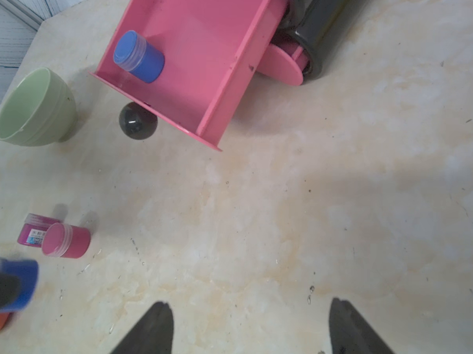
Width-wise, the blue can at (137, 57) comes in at 1.2 inches.
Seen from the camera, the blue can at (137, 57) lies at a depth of 9.1 inches.
